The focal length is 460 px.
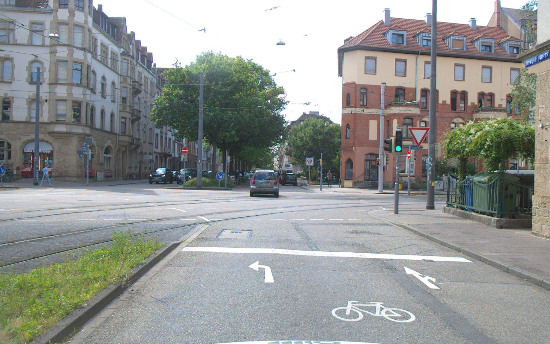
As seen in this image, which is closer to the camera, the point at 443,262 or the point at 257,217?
the point at 443,262

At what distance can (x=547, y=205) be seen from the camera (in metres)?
11.2

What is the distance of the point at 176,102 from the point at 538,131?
1374 inches

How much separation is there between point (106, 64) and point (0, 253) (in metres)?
49.1

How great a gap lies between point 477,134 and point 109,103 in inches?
1876

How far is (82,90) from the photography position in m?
45.4

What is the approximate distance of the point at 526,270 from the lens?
7571mm

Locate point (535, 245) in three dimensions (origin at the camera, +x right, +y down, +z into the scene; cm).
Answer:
(552, 157, 997)

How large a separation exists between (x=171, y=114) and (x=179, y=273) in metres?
38.2

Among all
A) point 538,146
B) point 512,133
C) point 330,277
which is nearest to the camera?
point 330,277

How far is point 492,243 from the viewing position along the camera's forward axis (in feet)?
34.0

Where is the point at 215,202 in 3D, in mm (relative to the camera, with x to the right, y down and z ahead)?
(-2962, 1482, 21445)

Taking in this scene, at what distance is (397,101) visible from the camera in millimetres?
49237

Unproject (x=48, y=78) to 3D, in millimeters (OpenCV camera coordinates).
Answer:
(-22371, -8375, 44757)

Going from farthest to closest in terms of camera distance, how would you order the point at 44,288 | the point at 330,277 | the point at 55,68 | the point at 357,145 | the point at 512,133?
the point at 357,145 > the point at 55,68 > the point at 512,133 > the point at 330,277 > the point at 44,288

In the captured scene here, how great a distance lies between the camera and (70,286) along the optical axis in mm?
5429

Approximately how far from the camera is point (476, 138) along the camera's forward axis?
14803mm

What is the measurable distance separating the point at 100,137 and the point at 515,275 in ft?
163

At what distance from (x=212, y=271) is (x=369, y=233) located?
245 inches

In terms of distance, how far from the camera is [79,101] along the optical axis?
45284mm

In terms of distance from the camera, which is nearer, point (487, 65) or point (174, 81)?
point (174, 81)

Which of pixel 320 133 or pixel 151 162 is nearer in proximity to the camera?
pixel 151 162

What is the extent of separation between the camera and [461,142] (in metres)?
15.7
